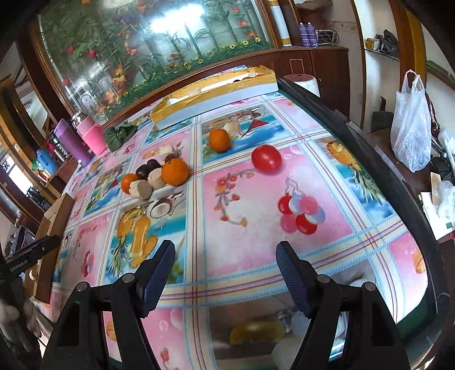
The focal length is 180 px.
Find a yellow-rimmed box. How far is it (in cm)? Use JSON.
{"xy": [213, 97], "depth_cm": 31.8}
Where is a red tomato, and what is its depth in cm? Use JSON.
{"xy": [266, 158], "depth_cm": 16.4}
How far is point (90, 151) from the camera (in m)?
0.570
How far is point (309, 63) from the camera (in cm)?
90.9
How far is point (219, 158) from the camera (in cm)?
22.5
